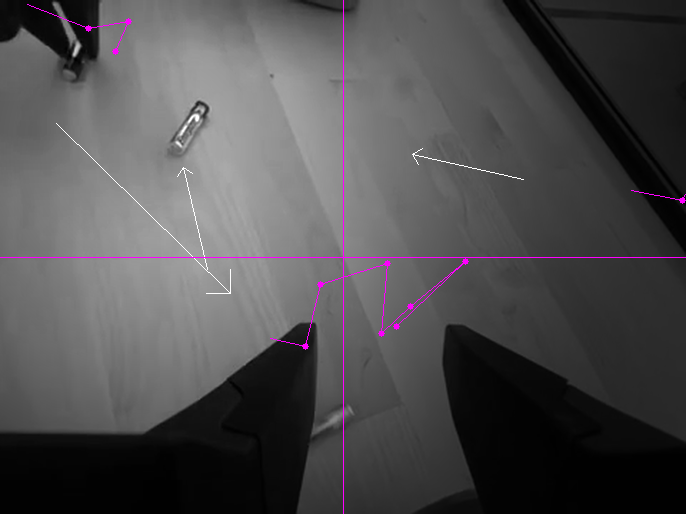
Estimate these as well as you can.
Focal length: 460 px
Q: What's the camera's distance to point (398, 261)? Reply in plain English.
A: The camera sees point (398, 261) at a depth of 30.1 centimetres.
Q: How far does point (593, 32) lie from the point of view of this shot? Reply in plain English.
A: The distance from the camera to point (593, 32) is 254.1 centimetres.
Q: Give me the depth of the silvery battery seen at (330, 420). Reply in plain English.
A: The picture puts the silvery battery seen at (330, 420) at a depth of 23.9 centimetres.
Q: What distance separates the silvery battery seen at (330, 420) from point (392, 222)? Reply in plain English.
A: In the real scene, the silvery battery seen at (330, 420) and point (392, 222) are separated by 13.9 centimetres, point to point.
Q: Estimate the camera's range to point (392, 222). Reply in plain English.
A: The picture puts point (392, 222) at a depth of 31.6 centimetres.
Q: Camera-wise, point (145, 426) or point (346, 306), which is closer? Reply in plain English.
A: Measured from the camera, the closer of point (145, 426) and point (346, 306) is point (145, 426).
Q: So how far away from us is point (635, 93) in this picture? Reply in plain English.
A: The camera sees point (635, 93) at a depth of 233.9 centimetres.
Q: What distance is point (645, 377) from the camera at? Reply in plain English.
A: Point (645, 377) appears at a camera distance of 31.2 centimetres.
